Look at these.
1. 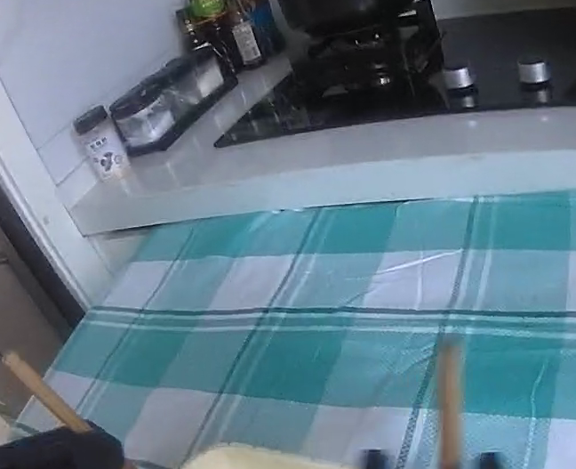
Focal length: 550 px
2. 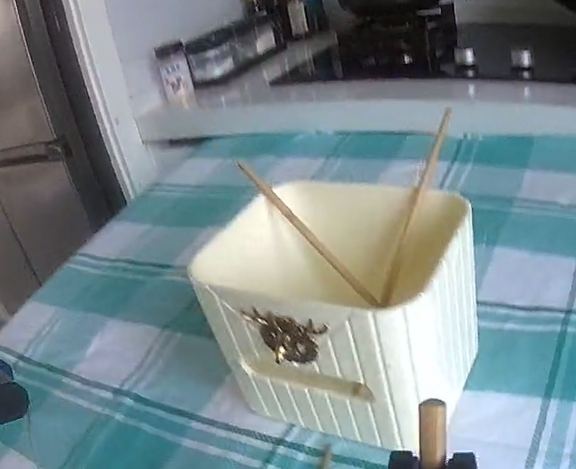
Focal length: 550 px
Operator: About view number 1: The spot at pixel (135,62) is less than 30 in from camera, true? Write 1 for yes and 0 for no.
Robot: 0
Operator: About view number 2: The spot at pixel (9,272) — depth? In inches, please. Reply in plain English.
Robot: Around 63.0 in.
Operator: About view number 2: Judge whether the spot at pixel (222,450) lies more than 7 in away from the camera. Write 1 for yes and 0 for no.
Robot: 1
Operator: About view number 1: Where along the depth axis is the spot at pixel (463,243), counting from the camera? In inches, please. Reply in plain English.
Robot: It's about 18.6 in away.
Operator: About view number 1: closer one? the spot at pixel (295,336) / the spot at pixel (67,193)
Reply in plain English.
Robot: Going with the spot at pixel (295,336).
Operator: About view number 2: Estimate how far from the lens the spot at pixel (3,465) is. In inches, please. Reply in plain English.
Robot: Looks like 16.5 in.
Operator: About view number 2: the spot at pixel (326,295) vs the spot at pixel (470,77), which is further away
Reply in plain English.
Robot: The spot at pixel (470,77) is further.
